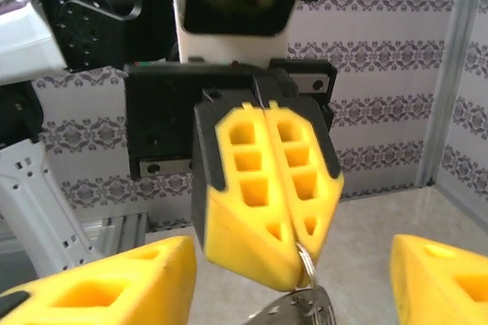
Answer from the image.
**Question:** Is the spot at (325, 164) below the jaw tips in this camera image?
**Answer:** no

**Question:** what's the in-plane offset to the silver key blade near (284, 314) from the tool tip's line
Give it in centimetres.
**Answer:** 0.3 cm left, 3.3 cm down

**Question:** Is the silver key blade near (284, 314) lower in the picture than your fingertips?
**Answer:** yes

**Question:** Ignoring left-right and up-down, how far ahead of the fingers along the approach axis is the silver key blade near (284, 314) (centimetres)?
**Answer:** 0.6 cm

